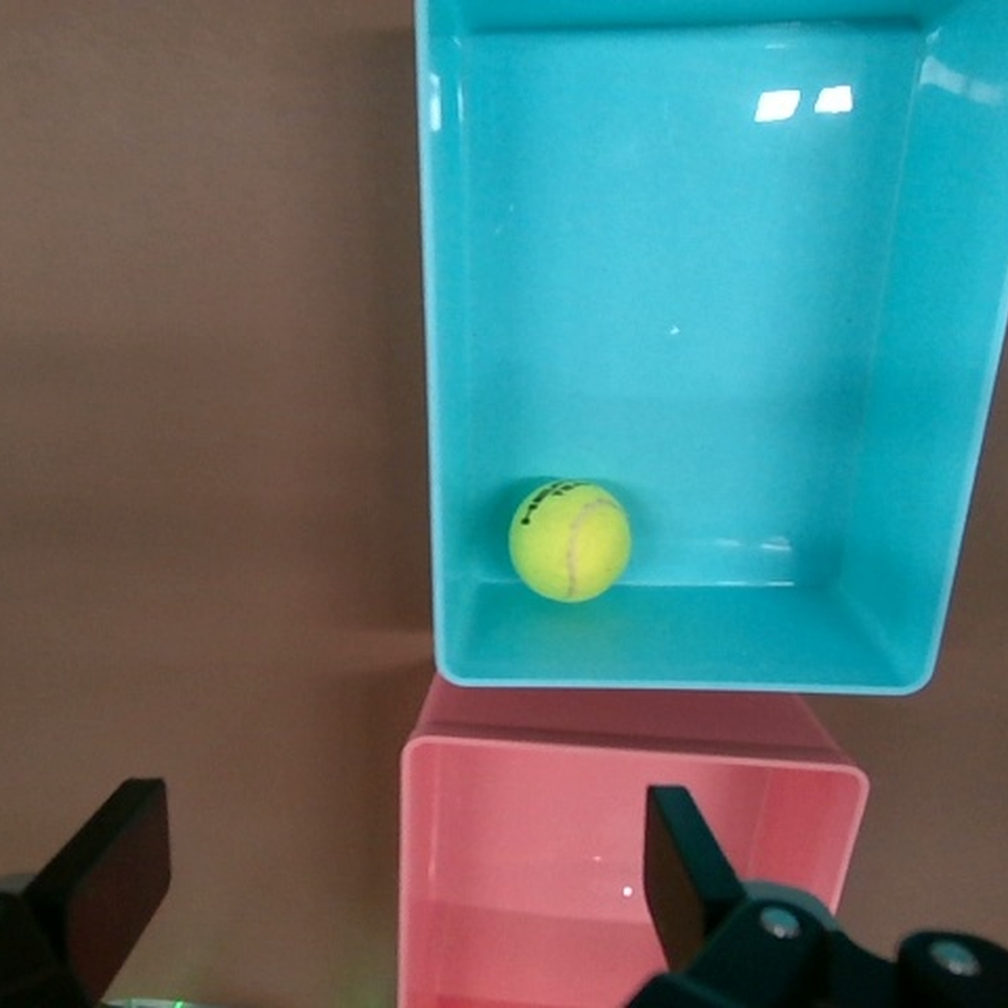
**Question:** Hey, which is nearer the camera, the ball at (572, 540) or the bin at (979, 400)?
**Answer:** the bin

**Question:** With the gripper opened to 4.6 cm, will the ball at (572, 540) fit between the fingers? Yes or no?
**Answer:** no

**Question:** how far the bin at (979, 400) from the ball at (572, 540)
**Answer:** 19.3 cm

